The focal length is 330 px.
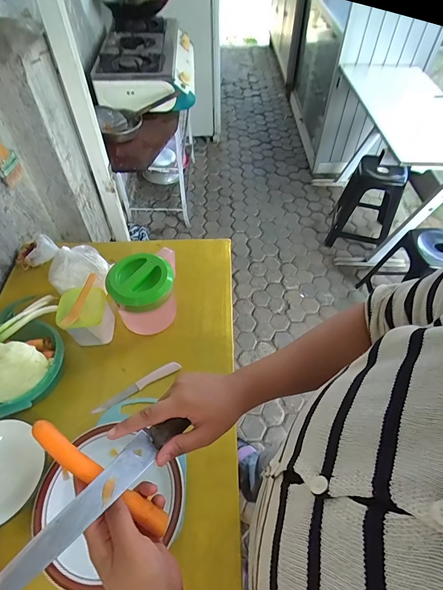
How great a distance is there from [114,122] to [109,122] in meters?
0.02

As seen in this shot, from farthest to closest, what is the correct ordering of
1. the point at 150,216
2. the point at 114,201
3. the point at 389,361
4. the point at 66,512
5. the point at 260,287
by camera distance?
the point at 150,216, the point at 260,287, the point at 114,201, the point at 66,512, the point at 389,361

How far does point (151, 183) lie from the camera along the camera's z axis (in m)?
2.12

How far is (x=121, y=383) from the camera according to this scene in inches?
27.74

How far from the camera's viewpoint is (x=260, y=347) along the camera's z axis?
157.0cm

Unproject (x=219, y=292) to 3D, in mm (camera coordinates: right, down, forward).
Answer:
(-5, -6, 840)

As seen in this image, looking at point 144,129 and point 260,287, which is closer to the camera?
point 144,129

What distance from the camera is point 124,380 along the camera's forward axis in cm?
70.8

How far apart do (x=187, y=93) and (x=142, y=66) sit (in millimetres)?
197

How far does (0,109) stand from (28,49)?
164mm

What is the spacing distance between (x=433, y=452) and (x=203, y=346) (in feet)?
1.92

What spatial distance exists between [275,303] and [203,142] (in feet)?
4.91

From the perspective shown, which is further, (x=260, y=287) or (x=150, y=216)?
(x=150, y=216)

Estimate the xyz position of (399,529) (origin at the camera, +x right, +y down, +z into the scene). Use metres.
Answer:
(0.097, 0.127, 0.178)

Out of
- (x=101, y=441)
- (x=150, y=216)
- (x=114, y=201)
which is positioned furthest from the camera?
(x=150, y=216)

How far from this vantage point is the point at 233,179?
7.710ft

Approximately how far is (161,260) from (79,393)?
0.33 m

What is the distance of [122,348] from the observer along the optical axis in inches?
29.31

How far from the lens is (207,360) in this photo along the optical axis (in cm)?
73.5

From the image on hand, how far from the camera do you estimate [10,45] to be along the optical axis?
0.77 metres

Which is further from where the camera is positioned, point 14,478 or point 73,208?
point 73,208

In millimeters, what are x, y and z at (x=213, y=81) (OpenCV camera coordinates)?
(-51, -1359, 2084)

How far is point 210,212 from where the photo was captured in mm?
2093
